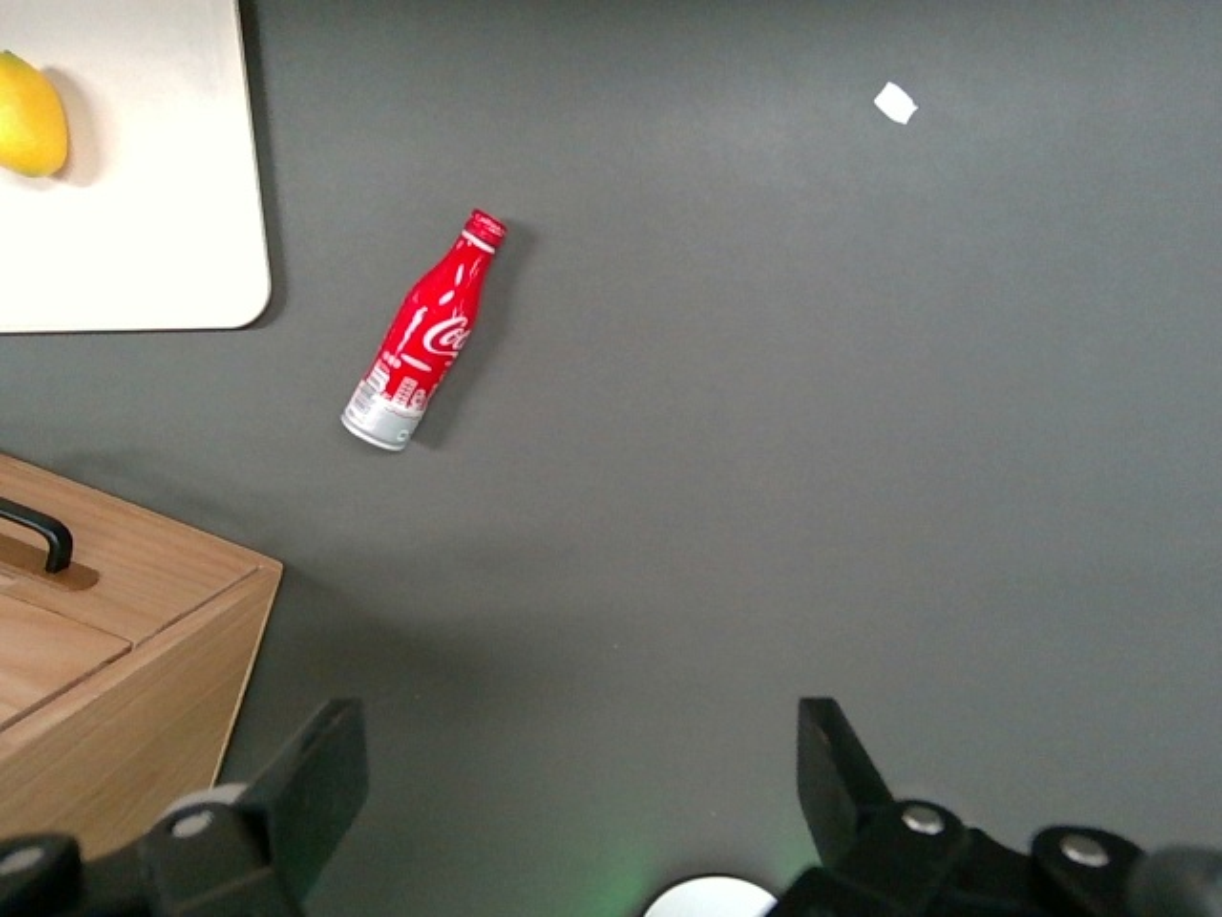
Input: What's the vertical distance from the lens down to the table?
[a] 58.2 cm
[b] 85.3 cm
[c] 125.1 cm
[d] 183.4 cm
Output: [a]
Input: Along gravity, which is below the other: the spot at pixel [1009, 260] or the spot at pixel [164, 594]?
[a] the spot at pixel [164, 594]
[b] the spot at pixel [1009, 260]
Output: [b]
